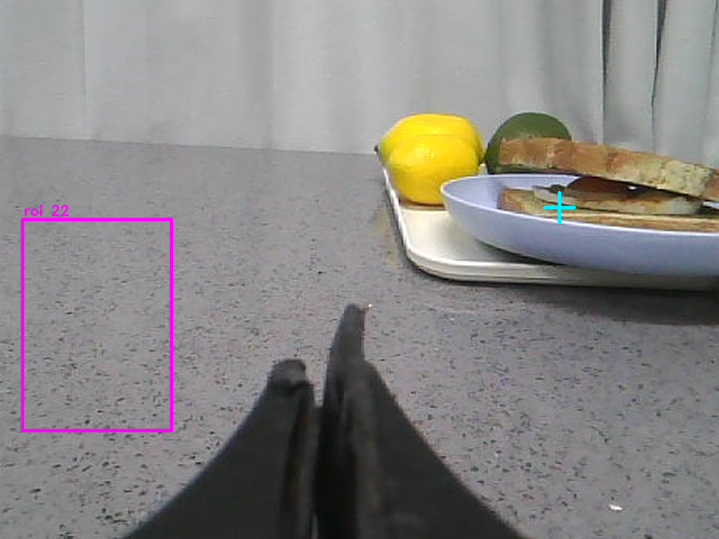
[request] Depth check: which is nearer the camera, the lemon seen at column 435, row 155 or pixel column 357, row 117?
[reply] lemon seen at column 435, row 155
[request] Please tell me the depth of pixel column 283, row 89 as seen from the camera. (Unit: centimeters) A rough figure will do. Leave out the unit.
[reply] 76
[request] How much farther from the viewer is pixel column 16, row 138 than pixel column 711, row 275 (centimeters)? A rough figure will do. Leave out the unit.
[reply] 34
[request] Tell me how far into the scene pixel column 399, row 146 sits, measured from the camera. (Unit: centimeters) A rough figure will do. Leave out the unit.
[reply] 62
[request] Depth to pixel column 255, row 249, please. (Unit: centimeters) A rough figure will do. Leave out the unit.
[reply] 50
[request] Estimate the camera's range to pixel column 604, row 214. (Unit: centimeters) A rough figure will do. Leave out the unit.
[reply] 47
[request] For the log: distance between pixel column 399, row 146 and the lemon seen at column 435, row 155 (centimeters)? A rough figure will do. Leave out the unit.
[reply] 5
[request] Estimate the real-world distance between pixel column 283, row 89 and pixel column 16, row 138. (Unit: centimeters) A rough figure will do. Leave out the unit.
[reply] 27
